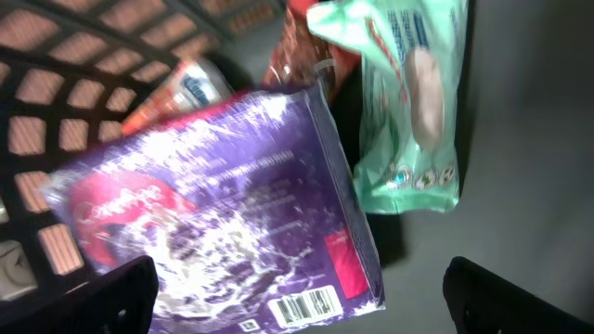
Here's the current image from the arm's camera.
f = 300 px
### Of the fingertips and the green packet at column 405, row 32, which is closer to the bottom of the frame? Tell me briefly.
The fingertips are closer to the bottom edge than the green packet at column 405, row 32.

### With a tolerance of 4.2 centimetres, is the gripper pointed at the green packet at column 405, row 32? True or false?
false

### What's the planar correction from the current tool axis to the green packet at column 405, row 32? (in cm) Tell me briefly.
The gripper should go 4.9 centimetres right and 6.7 centimetres up.

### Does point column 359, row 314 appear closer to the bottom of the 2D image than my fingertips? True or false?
True.

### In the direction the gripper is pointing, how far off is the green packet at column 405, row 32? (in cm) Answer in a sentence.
Moving straight along its axis, the tool tip reaches the level of the green packet at column 405, row 32 after 7.9 centimetres.

